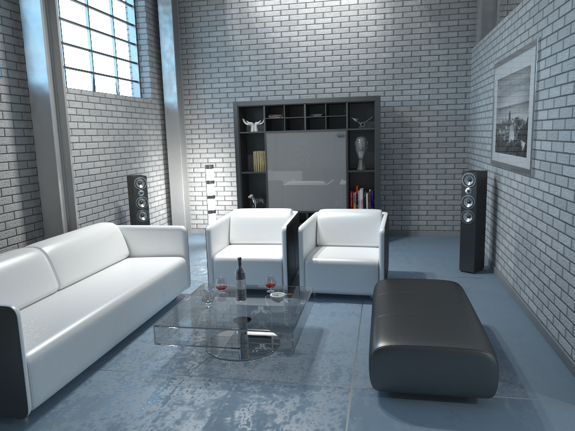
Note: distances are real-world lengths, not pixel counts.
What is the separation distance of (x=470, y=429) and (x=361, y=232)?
2.55 meters

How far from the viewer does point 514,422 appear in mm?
2507

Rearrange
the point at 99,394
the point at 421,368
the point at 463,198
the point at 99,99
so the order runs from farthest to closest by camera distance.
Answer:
the point at 99,99, the point at 463,198, the point at 99,394, the point at 421,368

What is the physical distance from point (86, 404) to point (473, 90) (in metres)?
5.67

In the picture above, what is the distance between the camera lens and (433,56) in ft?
21.7

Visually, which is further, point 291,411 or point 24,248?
point 24,248

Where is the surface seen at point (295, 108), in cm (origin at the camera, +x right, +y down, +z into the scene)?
(11, -148, 686)

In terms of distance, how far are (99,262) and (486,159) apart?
4168mm

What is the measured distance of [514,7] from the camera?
635 centimetres

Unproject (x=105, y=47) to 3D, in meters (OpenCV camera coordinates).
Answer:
(-2.24, -2.08, 6.15)

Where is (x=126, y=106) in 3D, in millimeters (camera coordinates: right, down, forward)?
(-2022, -1373, 6259)

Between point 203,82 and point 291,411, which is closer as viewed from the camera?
point 291,411

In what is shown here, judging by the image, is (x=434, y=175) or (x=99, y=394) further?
(x=434, y=175)

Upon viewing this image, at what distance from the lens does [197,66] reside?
23.8 feet

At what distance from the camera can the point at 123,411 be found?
2.71 meters

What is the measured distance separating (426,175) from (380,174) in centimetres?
62

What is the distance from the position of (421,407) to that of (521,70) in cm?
289

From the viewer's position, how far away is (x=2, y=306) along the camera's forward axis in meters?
2.49

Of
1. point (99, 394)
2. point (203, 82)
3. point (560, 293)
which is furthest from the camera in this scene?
point (203, 82)

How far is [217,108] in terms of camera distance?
7.29 metres

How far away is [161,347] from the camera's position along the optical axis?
3530 mm

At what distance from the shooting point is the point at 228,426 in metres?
2.54

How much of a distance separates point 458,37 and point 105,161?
474 cm
